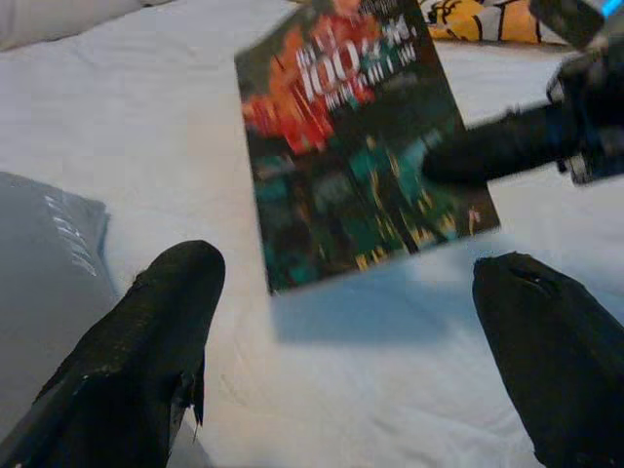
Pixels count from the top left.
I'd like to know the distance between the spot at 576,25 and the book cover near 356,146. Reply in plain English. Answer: Measured in 3D, the distance from the spot at 576,25 to the book cover near 356,146 is 139 millimeters.
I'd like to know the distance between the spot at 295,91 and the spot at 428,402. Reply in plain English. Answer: Measured in 3D, the distance from the spot at 295,91 to the spot at 428,402 is 228 millimeters.
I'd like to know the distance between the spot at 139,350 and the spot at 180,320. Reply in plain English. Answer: Measured in 3D, the distance from the spot at 139,350 to the spot at 180,320 is 13 millimeters.
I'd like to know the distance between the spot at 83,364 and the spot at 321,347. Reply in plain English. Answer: Measured in 3D, the distance from the spot at 83,364 to the spot at 321,347 is 254 millimeters.
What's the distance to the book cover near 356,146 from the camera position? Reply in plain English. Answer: The photo places the book cover near 356,146 at a depth of 238 millimeters.
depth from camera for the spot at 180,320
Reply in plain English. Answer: Along the camera's viewing axis, the spot at 180,320 is 74 millimeters out.
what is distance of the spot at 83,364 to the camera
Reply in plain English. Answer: In camera coordinates, the spot at 83,364 has a depth of 58 millimeters.
